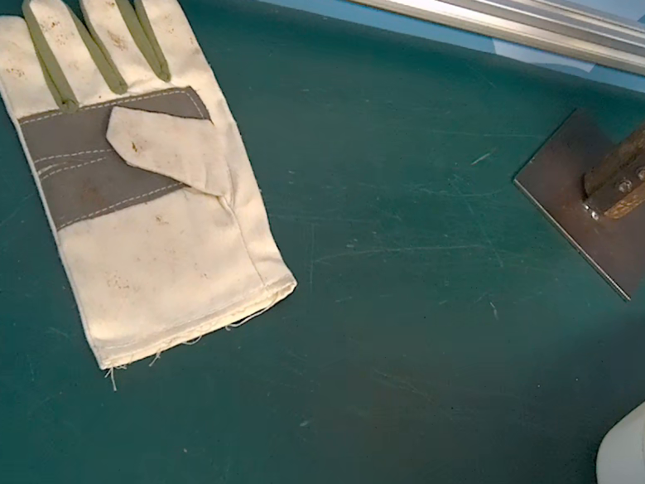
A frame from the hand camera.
**Question:** Tell me which of the surface at (541, 96) and the surface at (464, 3) is more distant from the lens.
**Answer:** the surface at (541, 96)

**Question:** distance camera the surface at (379, 129)
**Answer:** 44 centimetres

**Question:** distance camera the surface at (545, 131)
**Answer:** 50 centimetres

**Question:** What depth does the camera see the surface at (574, 48) at?
**Answer:** 47 centimetres

**Question:** Please determine how far apart the surface at (604, 301) and the surface at (574, 48) are.
**Answer:** 21 centimetres

